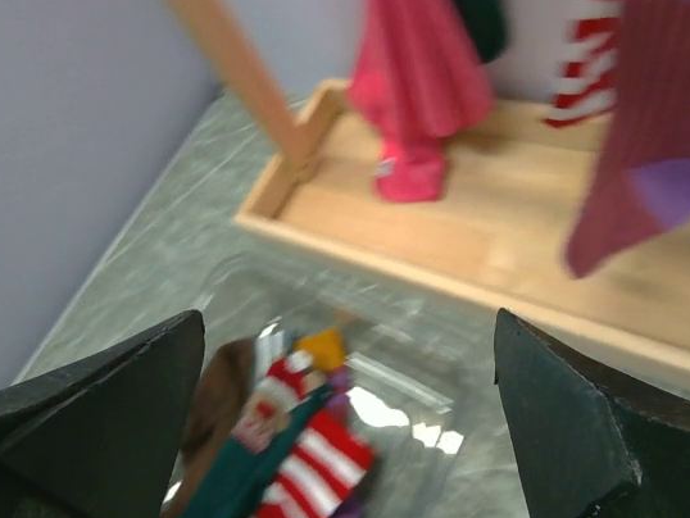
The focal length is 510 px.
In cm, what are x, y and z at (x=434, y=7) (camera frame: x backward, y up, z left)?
(-43.5, 22.0, -7.8)

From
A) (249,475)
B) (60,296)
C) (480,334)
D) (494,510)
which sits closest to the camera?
(494,510)

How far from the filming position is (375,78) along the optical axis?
0.564 metres

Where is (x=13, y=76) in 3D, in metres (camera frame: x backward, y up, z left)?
(-0.636, 0.227, 0.412)

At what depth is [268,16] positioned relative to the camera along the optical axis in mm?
673

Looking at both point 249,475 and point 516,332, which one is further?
point 249,475

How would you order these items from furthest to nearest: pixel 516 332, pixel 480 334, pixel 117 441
pixel 480 334, pixel 516 332, pixel 117 441

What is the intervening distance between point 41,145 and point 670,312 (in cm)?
76.5

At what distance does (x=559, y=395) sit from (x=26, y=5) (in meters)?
0.762

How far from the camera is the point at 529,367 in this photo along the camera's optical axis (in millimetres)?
114

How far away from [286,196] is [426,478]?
1.250 ft

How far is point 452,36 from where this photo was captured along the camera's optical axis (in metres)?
0.453

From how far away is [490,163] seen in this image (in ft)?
1.896

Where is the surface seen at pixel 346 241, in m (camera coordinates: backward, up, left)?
(-0.600, 0.020, -0.003)

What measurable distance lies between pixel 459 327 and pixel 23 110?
0.606 metres

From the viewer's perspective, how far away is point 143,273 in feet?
2.319

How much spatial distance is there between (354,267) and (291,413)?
0.539 ft

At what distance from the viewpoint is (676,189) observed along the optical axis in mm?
269

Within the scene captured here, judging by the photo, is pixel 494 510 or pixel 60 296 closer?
pixel 494 510

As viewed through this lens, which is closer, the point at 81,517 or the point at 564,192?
the point at 81,517

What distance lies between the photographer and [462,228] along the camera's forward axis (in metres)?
0.552

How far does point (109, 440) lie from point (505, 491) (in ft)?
1.334

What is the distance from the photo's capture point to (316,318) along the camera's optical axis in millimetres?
570
